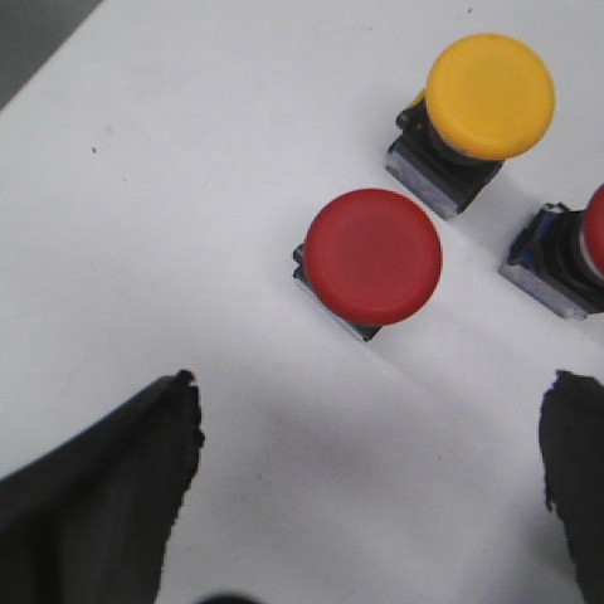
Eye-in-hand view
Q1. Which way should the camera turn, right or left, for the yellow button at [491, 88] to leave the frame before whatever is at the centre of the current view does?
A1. left

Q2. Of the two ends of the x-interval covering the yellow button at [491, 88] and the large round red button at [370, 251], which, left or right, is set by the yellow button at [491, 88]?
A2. right

